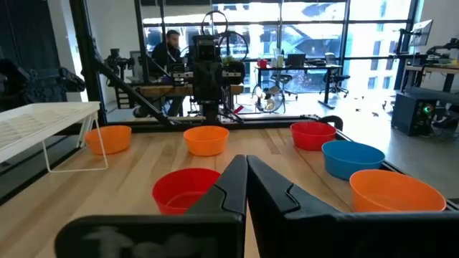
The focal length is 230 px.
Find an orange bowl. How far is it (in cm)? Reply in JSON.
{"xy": [388, 190], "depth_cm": 39.1}
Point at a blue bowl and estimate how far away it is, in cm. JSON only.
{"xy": [349, 163], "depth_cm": 44.2}
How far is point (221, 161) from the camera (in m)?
0.56
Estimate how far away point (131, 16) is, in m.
3.95
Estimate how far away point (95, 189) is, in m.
0.45
